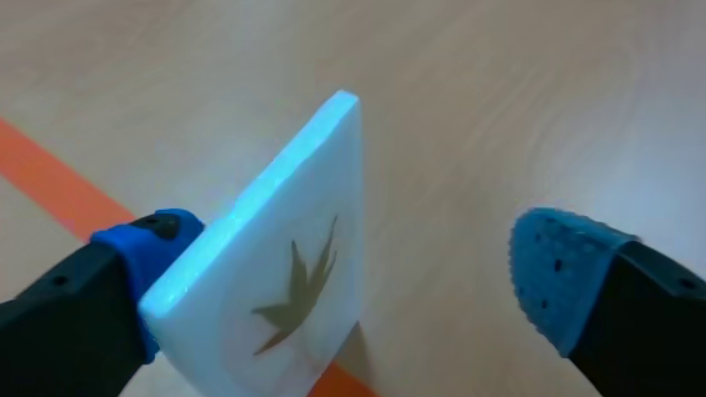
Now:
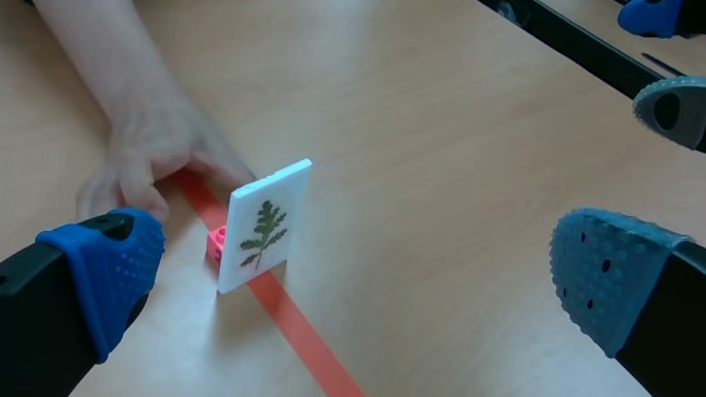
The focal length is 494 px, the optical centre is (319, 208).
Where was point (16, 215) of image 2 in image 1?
out of view
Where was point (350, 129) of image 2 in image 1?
[337, 21]
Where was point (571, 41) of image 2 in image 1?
out of view
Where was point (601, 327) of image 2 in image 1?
on the gripper
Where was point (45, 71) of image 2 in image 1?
out of view
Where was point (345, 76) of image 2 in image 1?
out of view
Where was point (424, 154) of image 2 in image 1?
[470, 21]
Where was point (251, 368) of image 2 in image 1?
out of view
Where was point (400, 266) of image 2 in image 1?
hidden
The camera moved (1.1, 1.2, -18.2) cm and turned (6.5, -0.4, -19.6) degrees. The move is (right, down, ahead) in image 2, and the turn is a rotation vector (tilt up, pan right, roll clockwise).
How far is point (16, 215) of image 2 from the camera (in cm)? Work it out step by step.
Same point in image 1: out of view, so can't triangulate
Depth by eye ≈ 32.0 cm
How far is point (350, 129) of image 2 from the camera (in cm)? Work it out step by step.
Same point in image 1: (337, 21)
Lens distortion: small
With the camera's turn undone = (337, 21) rotated by (-6.5, 0.4, 19.6) degrees = (390, 98)
Parallax in x = 390 - 350 = 40 px
Pixels from centre = 390 - 319 = 71 px
Depth = (focal length * move right - pixels from centre * move ahead) / parallax = (494 * 1.1 - 71 * (-18.2)) / 40 = (543.4 - (-1292.2)) / 40 = 1835.6 / 40 = 45.9 cm
